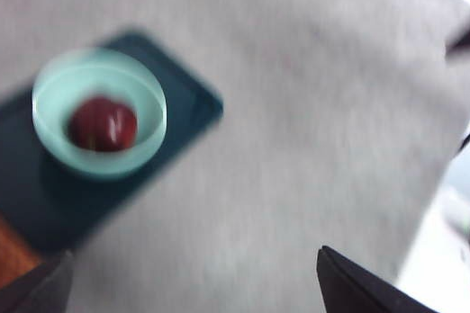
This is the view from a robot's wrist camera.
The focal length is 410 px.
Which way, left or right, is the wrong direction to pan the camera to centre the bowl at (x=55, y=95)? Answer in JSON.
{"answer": "right"}
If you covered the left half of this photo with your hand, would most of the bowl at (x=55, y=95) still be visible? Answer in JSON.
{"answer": "no"}
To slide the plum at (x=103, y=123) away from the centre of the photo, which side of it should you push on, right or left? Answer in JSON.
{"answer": "right"}
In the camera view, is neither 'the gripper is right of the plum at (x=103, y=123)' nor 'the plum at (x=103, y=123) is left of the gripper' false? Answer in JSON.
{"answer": "yes"}
